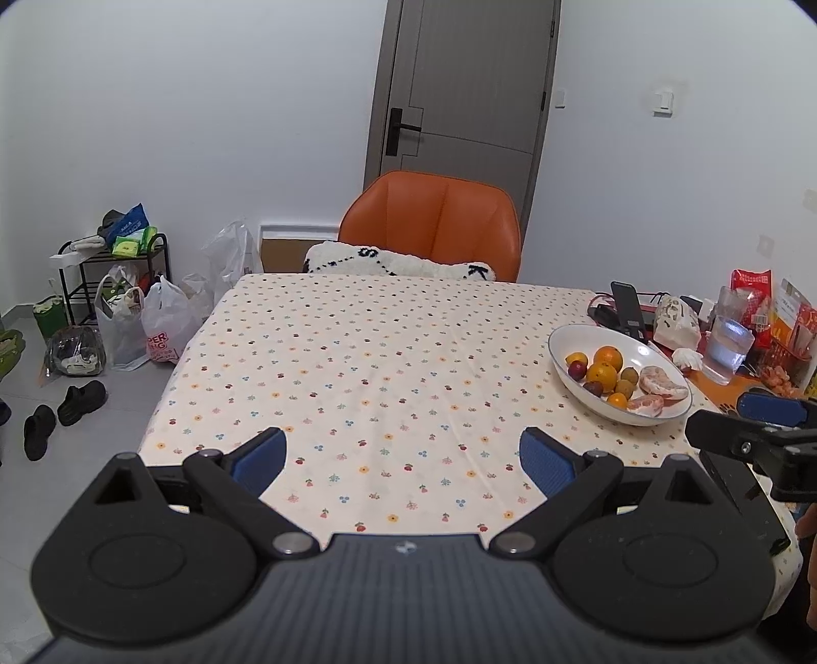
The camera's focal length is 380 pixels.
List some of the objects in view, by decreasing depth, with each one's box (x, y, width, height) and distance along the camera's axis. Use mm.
1. white plastic bag: [180, 273, 34, 48], 1594 mm
2. black metal rack: [58, 233, 114, 92], 1563 mm
3. gray door: [379, 0, 175, 216], 1559 mm
4. white plastic bag: [202, 221, 61, 83], 1528 mm
5. white plastic bag: [141, 276, 60, 88], 1345 mm
6. white plastic bag: [94, 274, 54, 97], 1332 mm
7. brown leather chair: [338, 171, 182, 111], 991 mm
8. black cordless phone: [611, 281, 36, 62], 591 mm
9. white plate: [548, 324, 144, 102], 475 mm
10. clear plastic cup: [703, 315, 51, 71], 469 mm
11. orange fruit: [593, 346, 30, 27], 439 mm
12. orange fruit: [585, 362, 32, 31], 404 mm

